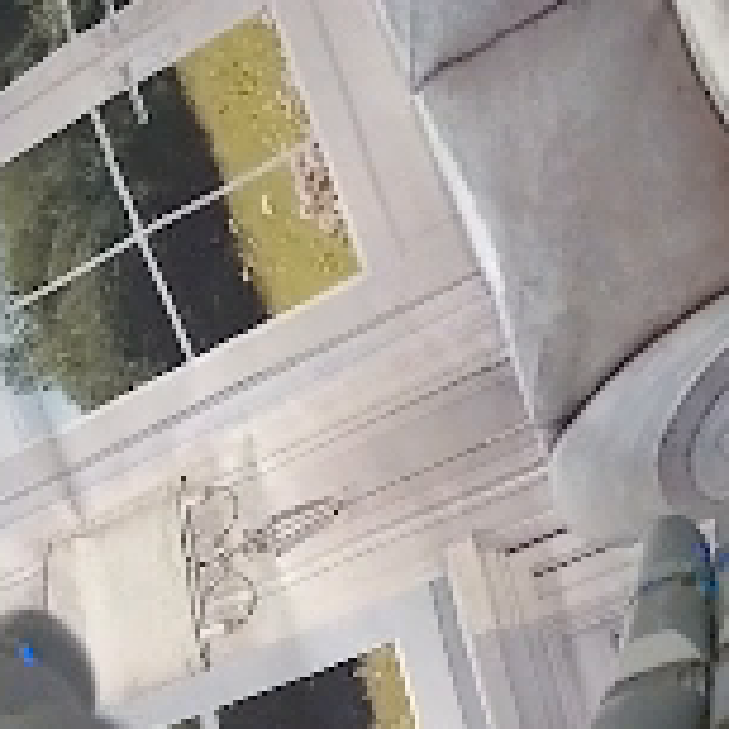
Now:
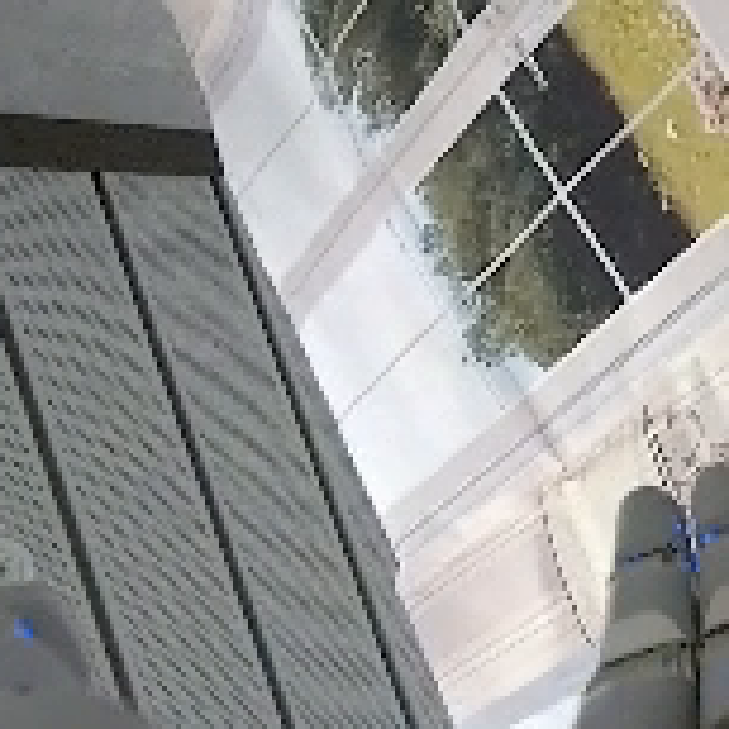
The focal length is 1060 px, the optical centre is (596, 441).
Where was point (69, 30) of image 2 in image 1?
out of view
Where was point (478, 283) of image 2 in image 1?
[27, 301]
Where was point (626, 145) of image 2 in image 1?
[217, 206]
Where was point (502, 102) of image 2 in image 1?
[94, 123]
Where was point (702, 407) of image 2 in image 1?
[242, 489]
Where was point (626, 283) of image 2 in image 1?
[190, 343]
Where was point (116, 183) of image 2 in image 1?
out of view
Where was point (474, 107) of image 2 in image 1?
[62, 118]
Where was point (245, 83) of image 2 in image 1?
out of view
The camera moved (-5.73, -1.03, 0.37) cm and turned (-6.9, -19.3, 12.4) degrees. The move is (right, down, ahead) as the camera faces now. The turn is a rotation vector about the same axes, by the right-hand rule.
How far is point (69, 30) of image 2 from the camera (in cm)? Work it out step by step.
In image 1: out of view, so can't triangulate
Estimated depth ≈ 144.0 cm
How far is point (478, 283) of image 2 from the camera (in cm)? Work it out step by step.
In image 1: (27, 301)
Lens distortion: small, but non-square pixels can throw off triangulation
Estimated depth ≈ 75.4 cm
